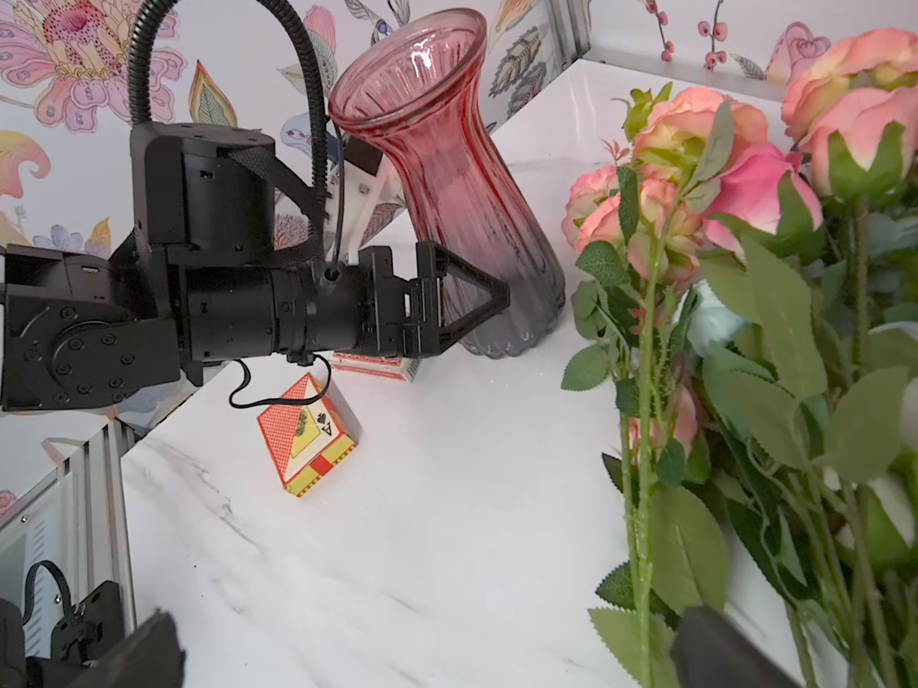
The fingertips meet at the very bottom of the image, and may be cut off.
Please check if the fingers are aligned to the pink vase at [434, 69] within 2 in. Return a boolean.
false
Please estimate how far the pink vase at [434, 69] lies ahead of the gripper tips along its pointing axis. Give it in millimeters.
279 mm
